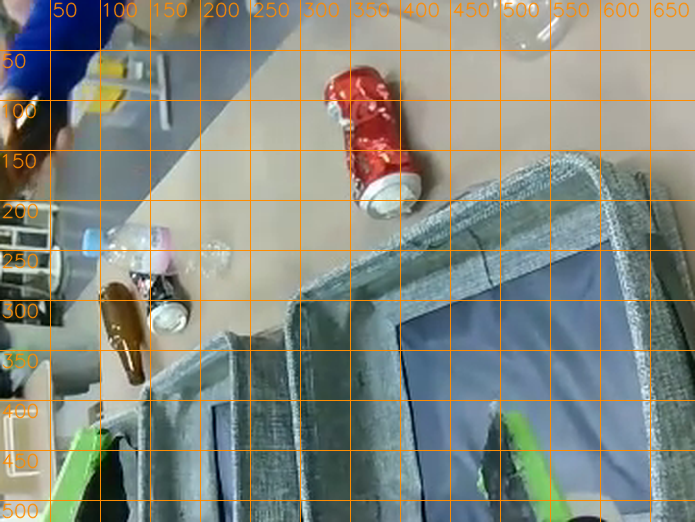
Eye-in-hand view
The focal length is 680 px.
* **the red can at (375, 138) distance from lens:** 523 millimeters
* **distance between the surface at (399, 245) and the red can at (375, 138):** 127 millimeters
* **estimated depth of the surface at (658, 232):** 340 millimeters
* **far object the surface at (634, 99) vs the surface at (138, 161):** The surface at (138, 161)
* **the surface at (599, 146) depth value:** 396 millimeters
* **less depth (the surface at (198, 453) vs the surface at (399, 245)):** The surface at (399, 245)
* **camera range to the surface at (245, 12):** 2476 millimeters
